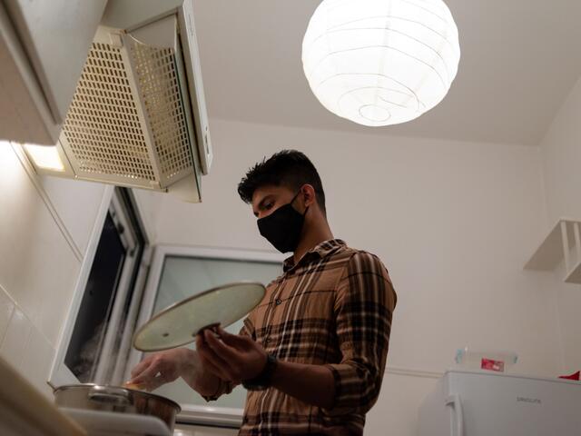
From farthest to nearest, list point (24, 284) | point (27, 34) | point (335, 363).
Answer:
point (24, 284)
point (335, 363)
point (27, 34)

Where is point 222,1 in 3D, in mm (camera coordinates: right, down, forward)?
(-334, -1071, 3229)

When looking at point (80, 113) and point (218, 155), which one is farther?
point (218, 155)

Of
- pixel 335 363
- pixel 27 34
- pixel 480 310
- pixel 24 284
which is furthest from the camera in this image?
pixel 480 310

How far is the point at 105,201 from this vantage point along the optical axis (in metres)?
2.51

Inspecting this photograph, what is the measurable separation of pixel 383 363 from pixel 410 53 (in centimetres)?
107

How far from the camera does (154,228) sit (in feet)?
11.7

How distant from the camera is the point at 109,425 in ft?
3.55

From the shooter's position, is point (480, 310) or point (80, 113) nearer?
point (80, 113)

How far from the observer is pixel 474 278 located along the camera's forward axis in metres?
3.50

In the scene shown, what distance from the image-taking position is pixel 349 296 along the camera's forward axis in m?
1.51

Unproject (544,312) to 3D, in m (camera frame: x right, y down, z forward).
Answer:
(1.31, 0.49, 3.37)

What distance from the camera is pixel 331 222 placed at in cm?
364

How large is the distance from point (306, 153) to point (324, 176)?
0.59 feet

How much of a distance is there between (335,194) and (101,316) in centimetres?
148

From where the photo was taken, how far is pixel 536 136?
3859 mm

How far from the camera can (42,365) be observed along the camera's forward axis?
206cm

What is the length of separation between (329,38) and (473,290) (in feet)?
6.06

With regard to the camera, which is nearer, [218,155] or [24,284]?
[24,284]

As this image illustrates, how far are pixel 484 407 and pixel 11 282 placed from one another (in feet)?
5.96

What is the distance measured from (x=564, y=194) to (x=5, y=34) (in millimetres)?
3075

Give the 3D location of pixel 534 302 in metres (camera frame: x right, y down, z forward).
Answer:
(1.27, 0.44, 3.41)

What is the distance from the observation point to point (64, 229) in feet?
6.94
